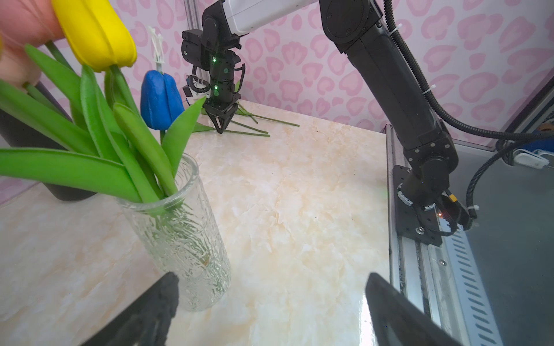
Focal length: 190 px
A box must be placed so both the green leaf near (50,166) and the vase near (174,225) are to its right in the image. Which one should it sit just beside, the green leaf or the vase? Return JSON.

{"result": "the green leaf"}

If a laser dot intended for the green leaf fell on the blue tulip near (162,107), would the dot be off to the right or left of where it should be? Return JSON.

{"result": "right"}

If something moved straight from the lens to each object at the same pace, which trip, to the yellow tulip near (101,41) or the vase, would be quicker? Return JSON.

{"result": "the yellow tulip"}

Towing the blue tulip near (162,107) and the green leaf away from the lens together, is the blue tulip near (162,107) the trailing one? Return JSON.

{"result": "no"}

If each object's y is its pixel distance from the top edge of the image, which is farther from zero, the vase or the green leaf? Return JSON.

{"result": "the vase"}

